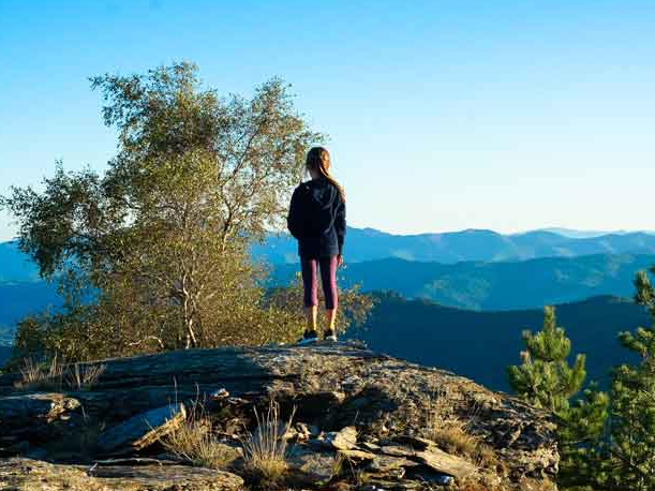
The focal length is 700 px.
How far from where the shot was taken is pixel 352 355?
40.0 feet

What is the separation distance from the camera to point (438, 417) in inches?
411

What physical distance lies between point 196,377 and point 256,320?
18486mm

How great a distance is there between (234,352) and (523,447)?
16.7 ft

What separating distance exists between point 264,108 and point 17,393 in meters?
24.3

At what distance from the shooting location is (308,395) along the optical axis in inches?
415

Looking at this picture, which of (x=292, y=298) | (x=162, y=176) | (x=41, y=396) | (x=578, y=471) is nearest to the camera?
(x=41, y=396)

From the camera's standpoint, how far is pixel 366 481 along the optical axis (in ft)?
27.8

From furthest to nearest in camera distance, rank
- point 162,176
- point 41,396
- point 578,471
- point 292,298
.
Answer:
1. point 292,298
2. point 162,176
3. point 578,471
4. point 41,396

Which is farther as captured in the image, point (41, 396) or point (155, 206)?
point (155, 206)

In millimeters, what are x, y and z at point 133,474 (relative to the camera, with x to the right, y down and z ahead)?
(-2166, 2553, 7744)

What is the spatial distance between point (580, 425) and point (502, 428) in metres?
9.42

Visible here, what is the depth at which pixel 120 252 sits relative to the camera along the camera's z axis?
30.0 metres

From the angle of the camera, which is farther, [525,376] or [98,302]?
[98,302]

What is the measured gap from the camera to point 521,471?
1010cm

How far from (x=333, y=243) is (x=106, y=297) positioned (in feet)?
61.2

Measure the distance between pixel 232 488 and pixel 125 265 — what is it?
23.1 meters

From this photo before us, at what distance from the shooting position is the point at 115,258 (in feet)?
99.7

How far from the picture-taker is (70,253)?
3148 cm

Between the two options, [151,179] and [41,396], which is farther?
[151,179]

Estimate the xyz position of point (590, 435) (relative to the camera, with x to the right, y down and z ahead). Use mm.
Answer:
(7034, 5098, 18729)

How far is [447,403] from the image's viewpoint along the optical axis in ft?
35.6

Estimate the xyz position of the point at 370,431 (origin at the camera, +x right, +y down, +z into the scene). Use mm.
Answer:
(618, 2688, 10069)
